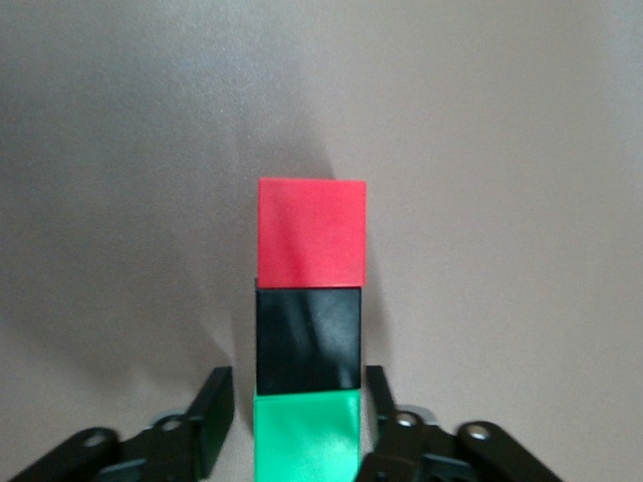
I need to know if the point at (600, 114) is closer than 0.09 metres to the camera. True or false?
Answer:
false
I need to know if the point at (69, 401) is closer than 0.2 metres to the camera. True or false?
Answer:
true
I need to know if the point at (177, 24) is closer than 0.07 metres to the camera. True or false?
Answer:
false
